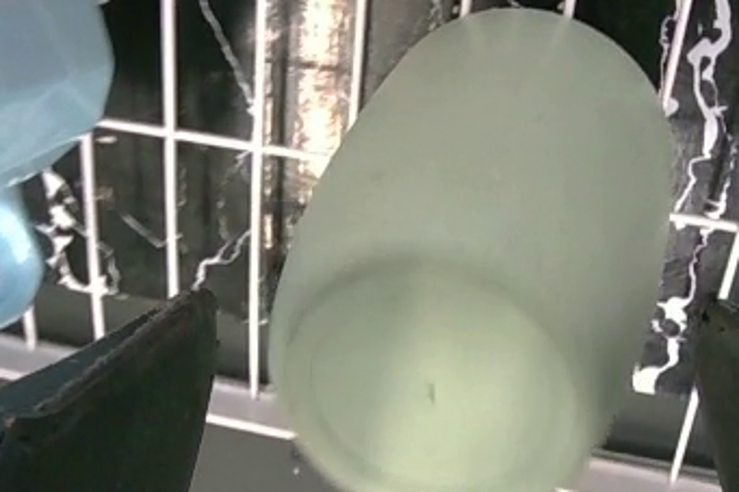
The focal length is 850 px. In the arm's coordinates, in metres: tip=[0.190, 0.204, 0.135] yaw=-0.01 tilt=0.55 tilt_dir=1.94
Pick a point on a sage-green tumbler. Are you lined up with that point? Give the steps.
Sage-green tumbler: pixel (467, 293)
Spot straight below the gripper: (449, 321)
Offset right in the image ≈ 0.009 m
Offset up in the image ≈ 0.018 m
Image right, in the arm's axes = (cos(yaw), sin(yaw)) = (cos(-0.01), sin(-0.01)) = (1.000, -0.010)
Image up, in the arm's axes = (-sin(yaw), cos(yaw)) = (0.010, 1.000)
Move = offset right × image right + offset up × image up = 0.009 × (1.000, -0.010) + 0.018 × (0.010, 1.000) = (0.009, 0.018) m
Goal = tip + move = (0.190, 0.204) + (0.009, 0.018) = (0.199, 0.222) m
Length of the move = √(0.009² + 0.018²) = 0.02012 m
Lined up (within 0.02 m)? 0.02012 ≥ 0.02, so no
